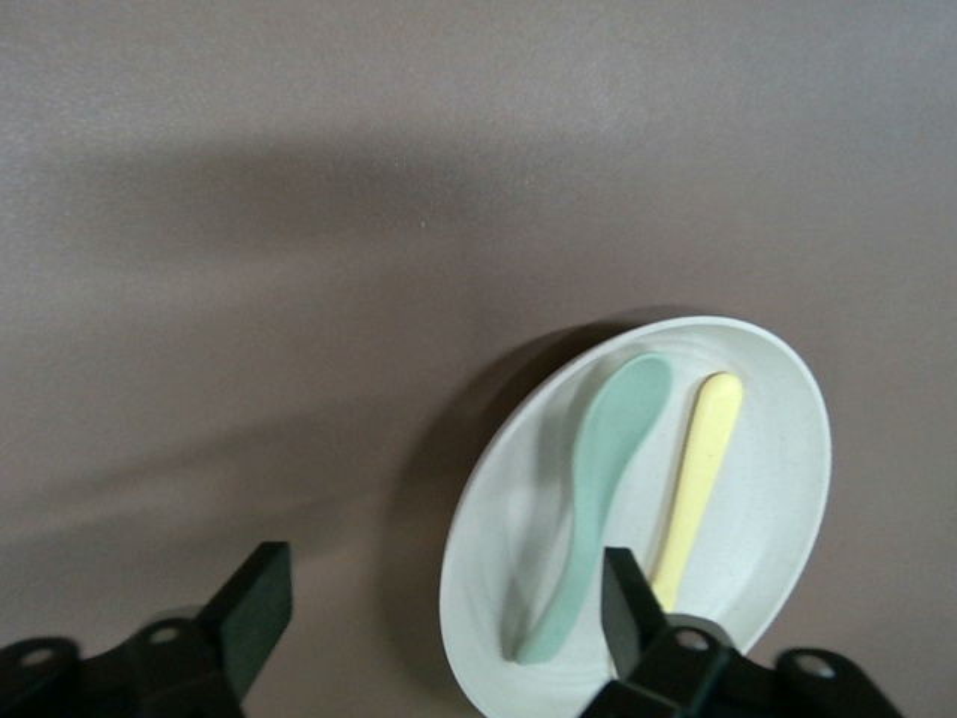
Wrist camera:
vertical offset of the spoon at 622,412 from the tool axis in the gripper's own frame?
37mm up
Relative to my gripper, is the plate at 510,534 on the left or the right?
right
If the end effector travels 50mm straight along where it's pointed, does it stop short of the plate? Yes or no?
yes
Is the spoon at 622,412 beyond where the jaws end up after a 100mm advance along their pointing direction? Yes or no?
no
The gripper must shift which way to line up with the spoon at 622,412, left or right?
right
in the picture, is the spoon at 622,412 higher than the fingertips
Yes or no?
yes
